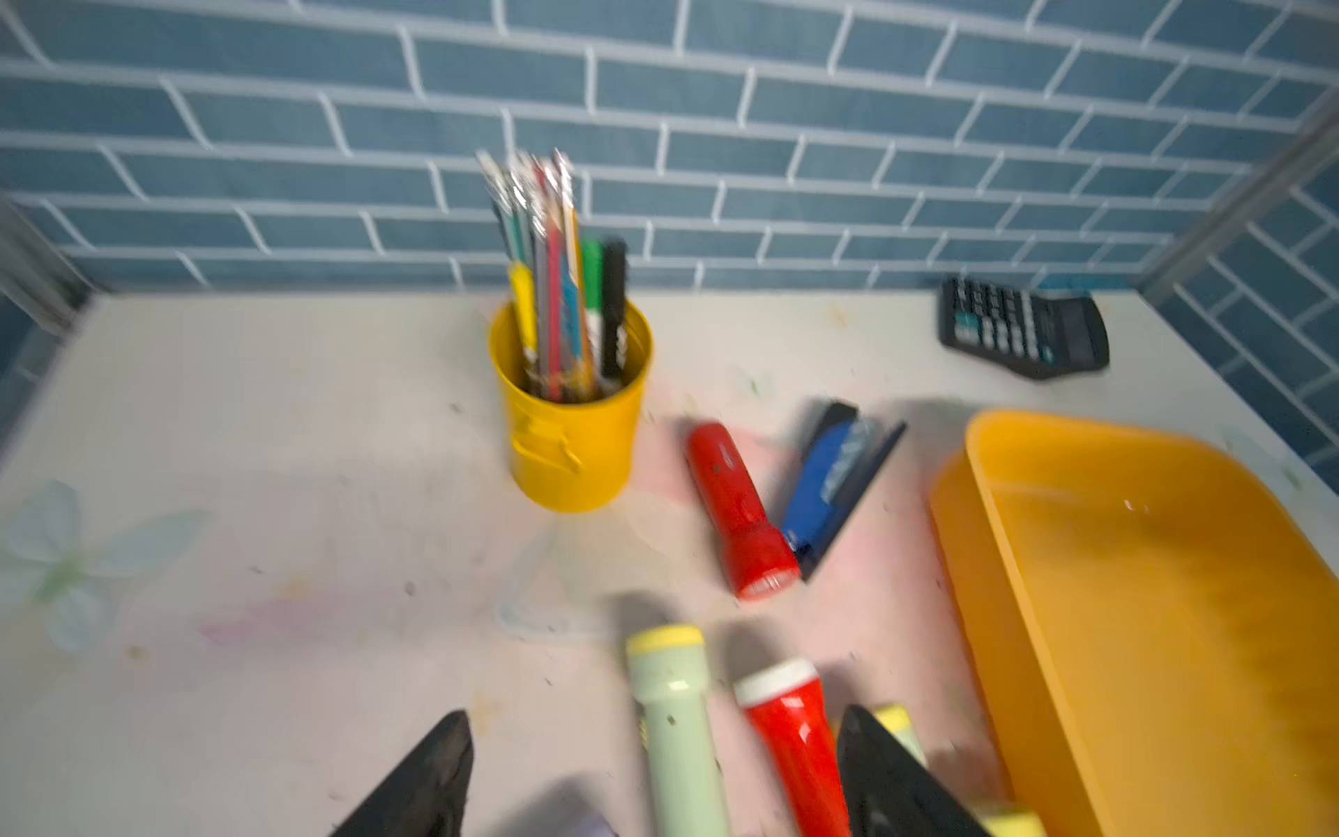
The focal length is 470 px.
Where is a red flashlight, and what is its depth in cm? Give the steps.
Location: (760, 562)
Edges: (695, 429), (773, 593)
Size in pixels = √((773 - 695)² + (593 - 429)²) = 182 px
Physical size ≈ 12.0 cm
Depth = focal length × physical size / size in pixels = 470 × 12.0 / 182 = 31.0 cm
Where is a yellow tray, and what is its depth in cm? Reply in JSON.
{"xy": [1146, 594], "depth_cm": 36.8}
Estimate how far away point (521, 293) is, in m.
0.252
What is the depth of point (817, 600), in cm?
33.3
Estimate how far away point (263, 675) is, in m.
0.260
